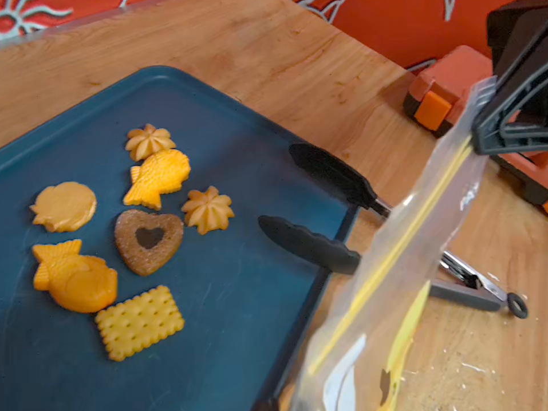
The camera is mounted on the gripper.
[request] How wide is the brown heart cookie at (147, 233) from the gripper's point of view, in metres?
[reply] approximately 0.045 metres
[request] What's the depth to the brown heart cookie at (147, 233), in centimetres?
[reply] approximately 28.7 centimetres
